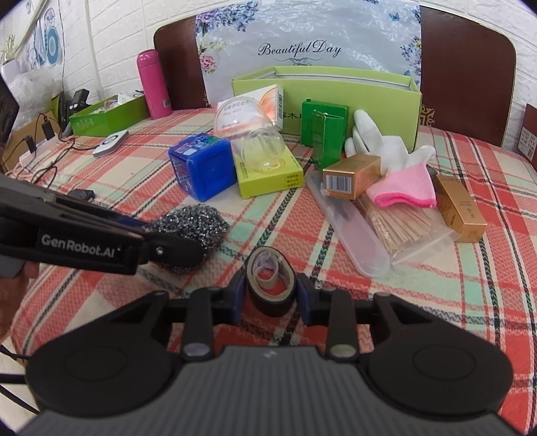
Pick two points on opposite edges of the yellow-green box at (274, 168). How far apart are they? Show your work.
Actual span ≈ 6.5 cm
Opposite edges: (237, 176), (299, 164)
Span in pixels = √((299 - 237)² + (176 - 164)²) = 63 px
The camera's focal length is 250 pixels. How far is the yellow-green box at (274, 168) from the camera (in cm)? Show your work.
Depth = focal length · actual span / span in pixels = 250 · 6.5 / 63 = 25.8 cm
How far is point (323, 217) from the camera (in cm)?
22.1
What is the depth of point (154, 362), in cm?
4.7
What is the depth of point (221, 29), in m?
0.43
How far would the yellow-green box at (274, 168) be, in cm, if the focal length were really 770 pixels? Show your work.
Depth = focal length · actual span / span in pixels = 770 · 6.5 / 63 = 79.4 cm
